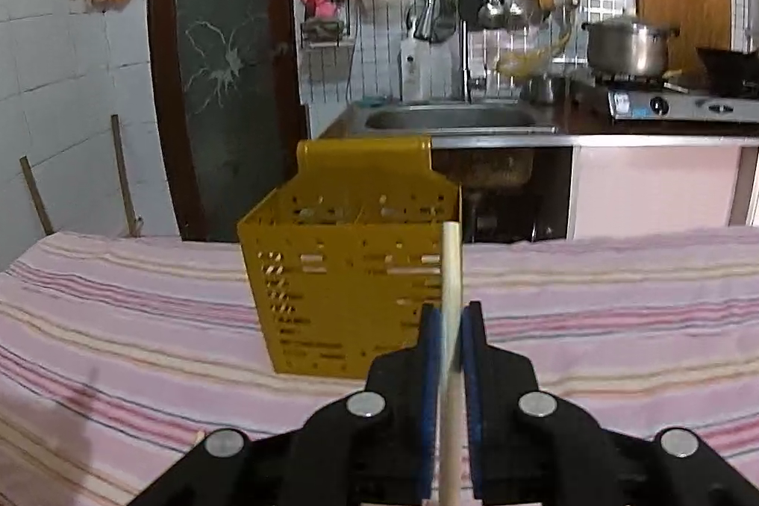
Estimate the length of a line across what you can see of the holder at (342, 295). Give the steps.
Actual size ~ 18.1 cm
Opposite edges: (345, 142), (353, 378)
Size in pixels = sqrt((353 - 345)**2 + (378 - 142)**2) = 236 px
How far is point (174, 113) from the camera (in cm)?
158.5
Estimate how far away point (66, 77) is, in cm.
122.9
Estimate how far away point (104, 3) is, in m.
1.368
